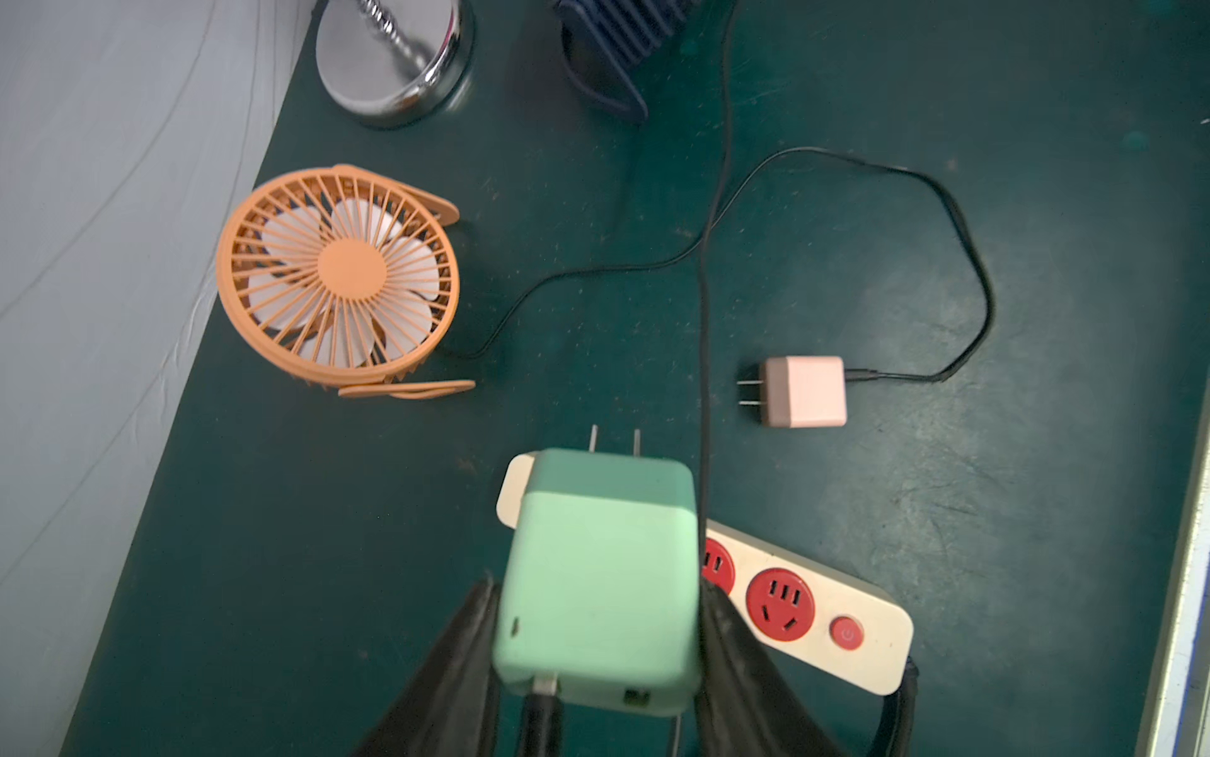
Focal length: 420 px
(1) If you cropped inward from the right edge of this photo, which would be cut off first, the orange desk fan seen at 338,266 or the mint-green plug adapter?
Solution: the mint-green plug adapter
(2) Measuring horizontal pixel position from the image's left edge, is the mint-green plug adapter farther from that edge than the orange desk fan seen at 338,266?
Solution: yes
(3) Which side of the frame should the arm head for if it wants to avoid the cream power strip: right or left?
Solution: left
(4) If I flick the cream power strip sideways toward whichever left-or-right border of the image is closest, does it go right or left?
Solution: right
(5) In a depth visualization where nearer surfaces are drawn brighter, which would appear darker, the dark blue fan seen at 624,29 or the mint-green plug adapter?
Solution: the dark blue fan
